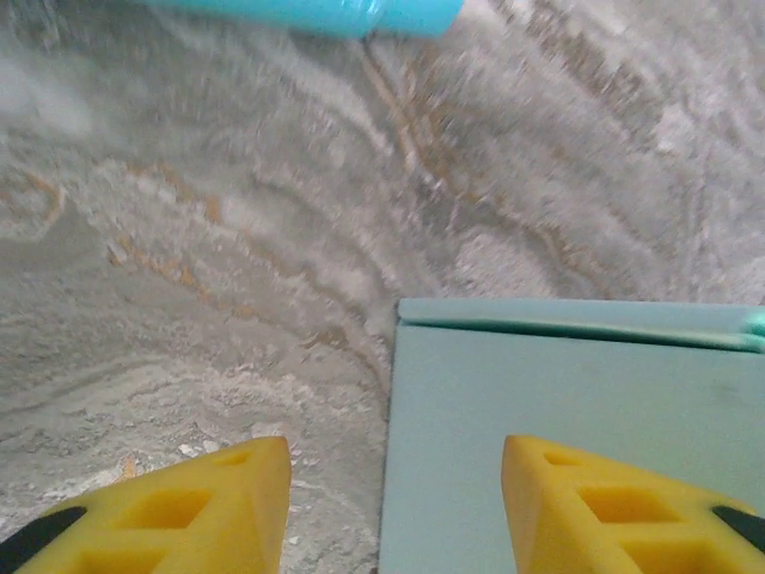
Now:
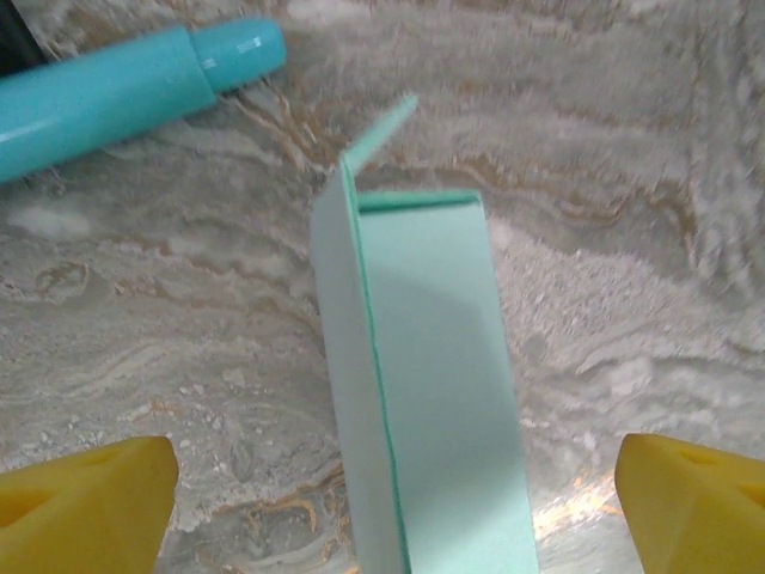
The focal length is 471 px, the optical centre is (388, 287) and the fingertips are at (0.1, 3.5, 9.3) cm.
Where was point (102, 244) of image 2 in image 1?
[105, 165]
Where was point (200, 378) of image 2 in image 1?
[217, 431]
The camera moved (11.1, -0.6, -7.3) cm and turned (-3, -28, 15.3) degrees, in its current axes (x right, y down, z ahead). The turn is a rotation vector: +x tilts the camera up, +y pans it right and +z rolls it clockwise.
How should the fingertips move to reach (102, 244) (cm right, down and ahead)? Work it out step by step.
Match in image 1: (105, 165)
Lens distortion: small
Corrected for the turn = (105, 165) rotated by (3, 28, -15.3) degrees = (339, 199)
Shift in x = 339 - 102 = 237 px
Pixels from centre = 339 - 388 = -49 px
Depth = (focal length · move right - pixels from centre · move ahead) / shift = (471 · 11.1 - (-49) · (-7.3)) / 237 = (5228.1 - 357.7) / 237 = 4870.4 / 237 = 20.6 cm
Right of the camera ≈ -12.7 cm
Down from the camera ≈ -1.9 cm
Offset = (right, down, depth) - fingertips = (-12.7, -1.9, 20.6) - (0.1, 3.5, 9.3) = (-12.8, -5.4, 11.3) cm
Would the fingertips close on that exact spot? no
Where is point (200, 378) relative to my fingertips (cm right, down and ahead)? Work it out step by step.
Match in image 1: (217, 431)
Lens distortion: small
Corrected for the turn = (217, 431) rotated by (3, 28, -15.3) degrees = (491, 408)
Shift in x = 491 - 200 = 291 px
Pixels from centre = 491 - 388 = 103 px
Depth = (focal length · move right - pixels from centre · move ahead) / shift = (471 · 11.1 - 103 · (-7.3)) / 291 = (5228.1 - (-751.9)) / 291 = 5980 / 291 = 20.5 cm
Right of the camera = (x - centre x) · depth / focal length = (200 - 388) · 20.5 / 471 = -8.2 cm
Down from the camera = (y - centre y) · depth / focal length = (378 - 287) · 20.5 / 471 = 4.0 cm
Offset = (right, down, depth) - fingertips = (-8.2, 4.0, 20.5) - (0.1, 3.5, 9.3) = (-8.3, 0.5, 11.2) cm
Would the fingertips close on that exact spot? no
